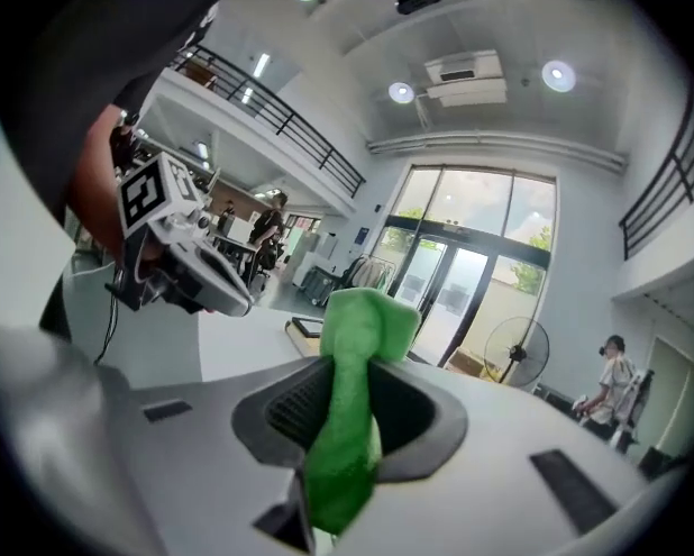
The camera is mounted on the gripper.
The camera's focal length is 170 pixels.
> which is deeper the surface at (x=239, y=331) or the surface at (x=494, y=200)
The surface at (x=494, y=200).
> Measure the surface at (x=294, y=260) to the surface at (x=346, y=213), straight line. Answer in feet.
6.7 feet.
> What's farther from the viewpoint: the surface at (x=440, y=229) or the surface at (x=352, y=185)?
The surface at (x=352, y=185).
